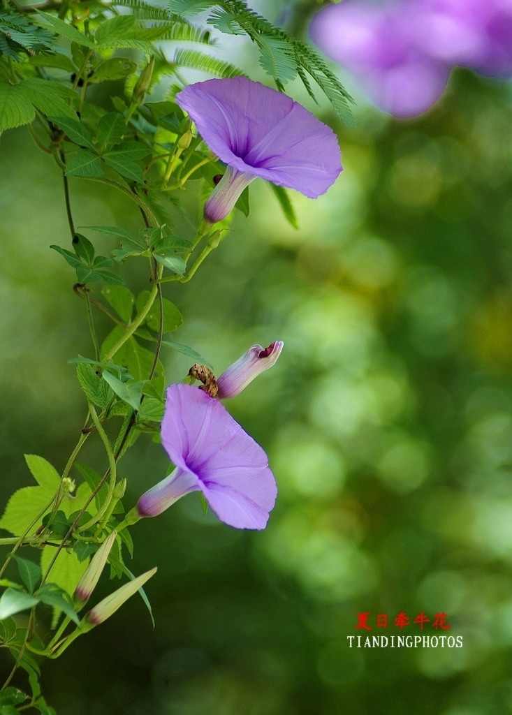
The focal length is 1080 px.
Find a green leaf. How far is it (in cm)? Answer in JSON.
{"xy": [206, 63], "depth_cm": 49.4}
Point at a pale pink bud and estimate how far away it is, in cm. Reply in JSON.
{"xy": [93, 571], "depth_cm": 39.0}
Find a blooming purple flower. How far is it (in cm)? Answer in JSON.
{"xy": [260, 139], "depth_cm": 42.1}
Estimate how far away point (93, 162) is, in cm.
43.0
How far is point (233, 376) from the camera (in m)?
0.42
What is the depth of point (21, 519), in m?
0.47
